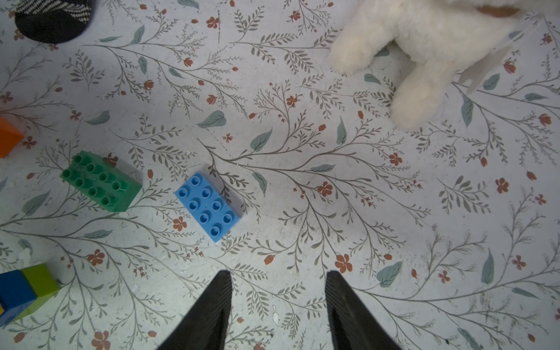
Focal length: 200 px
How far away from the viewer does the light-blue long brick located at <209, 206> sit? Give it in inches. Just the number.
7.8
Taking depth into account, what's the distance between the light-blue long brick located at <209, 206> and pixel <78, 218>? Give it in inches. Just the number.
5.8
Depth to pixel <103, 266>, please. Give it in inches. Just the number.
8.0
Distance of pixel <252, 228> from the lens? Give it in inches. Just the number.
8.5
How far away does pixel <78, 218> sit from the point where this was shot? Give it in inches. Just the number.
8.3
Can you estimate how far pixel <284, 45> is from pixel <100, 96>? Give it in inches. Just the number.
9.2
